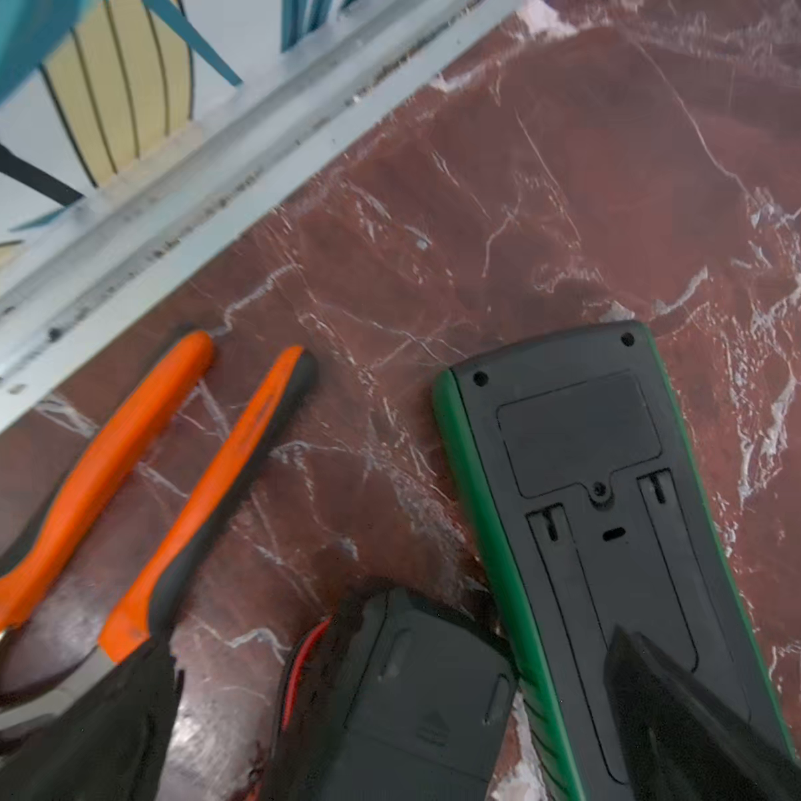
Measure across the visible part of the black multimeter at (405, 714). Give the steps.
Real size ≈ 7.4 cm
Endpoints: (281, 681), (503, 741)
Size in the image = √((503 - 281)² + (741 - 681)²) = 230 px
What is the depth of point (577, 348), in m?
0.166
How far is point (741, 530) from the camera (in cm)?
20.0
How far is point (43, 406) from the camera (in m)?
0.159
